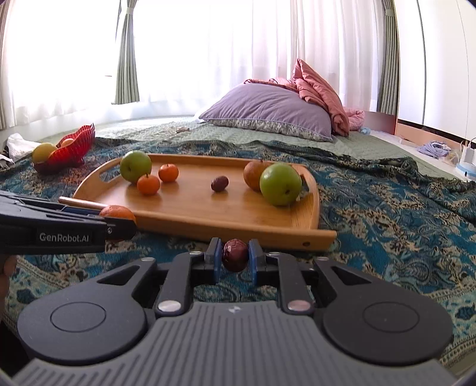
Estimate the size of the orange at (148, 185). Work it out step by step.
True span ≈ 3.1 cm
Opposite edges: (148, 174), (148, 195)
Apparent span = 195 - 174 = 21 px
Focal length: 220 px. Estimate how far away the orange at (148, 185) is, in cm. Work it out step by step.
Depth = focal length × true span / apparent span = 220 × 3.1 / 21 = 32.5 cm
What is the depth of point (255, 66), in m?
1.525
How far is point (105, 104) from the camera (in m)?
1.520
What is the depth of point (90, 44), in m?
1.197
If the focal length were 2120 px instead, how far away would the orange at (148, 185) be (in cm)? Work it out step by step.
Depth = focal length × true span / apparent span = 2120 × 3.1 / 21 = 313.0 cm
